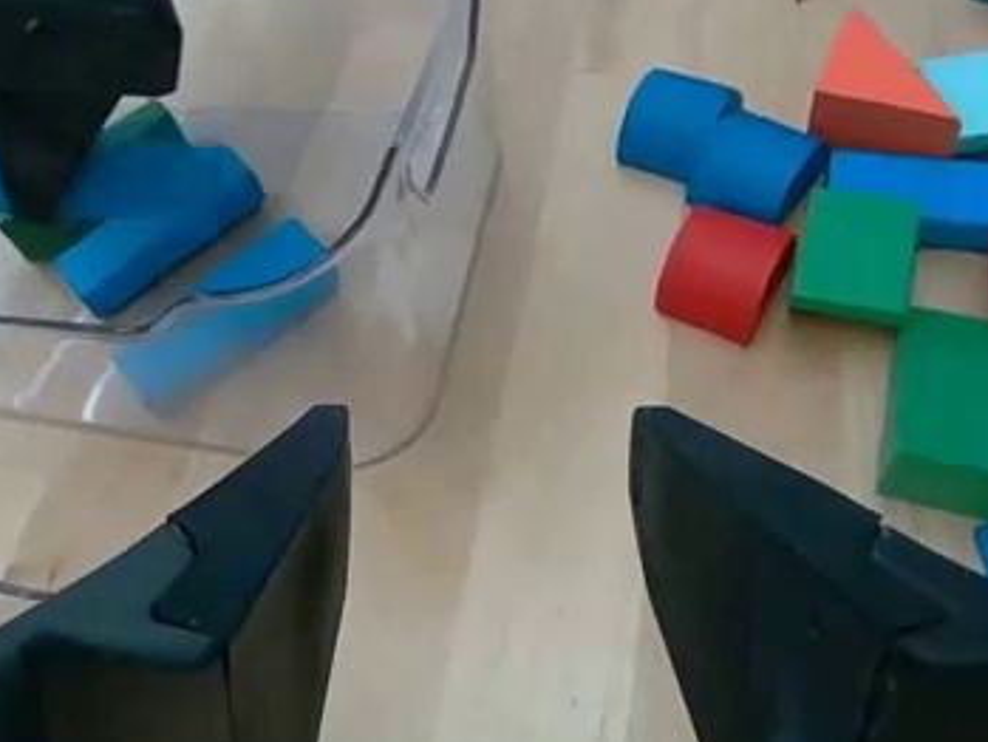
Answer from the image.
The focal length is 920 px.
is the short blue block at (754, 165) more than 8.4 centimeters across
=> no
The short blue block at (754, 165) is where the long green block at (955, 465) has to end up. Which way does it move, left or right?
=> left
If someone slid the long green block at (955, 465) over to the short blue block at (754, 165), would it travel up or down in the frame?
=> up
